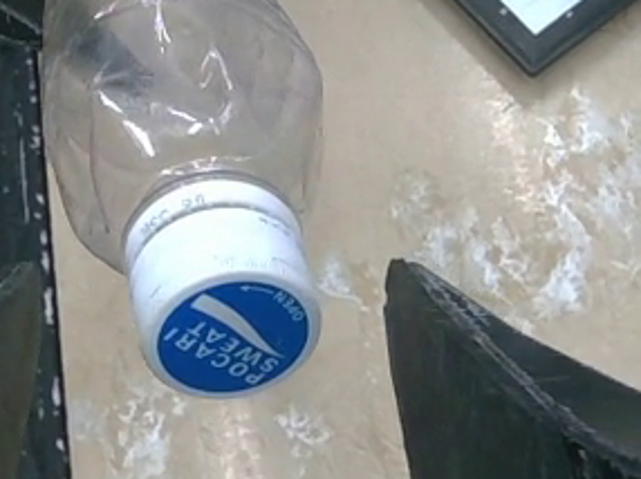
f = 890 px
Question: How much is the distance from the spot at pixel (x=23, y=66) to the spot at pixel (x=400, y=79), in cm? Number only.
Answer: 20.6

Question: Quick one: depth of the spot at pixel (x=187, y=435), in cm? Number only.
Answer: 41.4

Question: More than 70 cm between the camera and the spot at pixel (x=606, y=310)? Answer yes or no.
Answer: no

